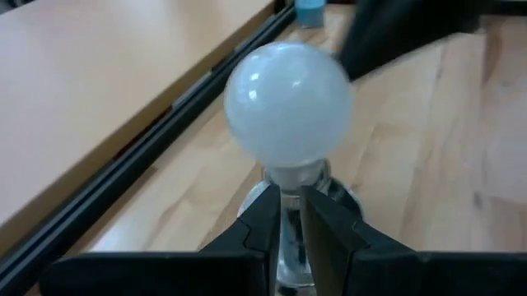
The distance from the fingertips to the bulb is 0.039 m.
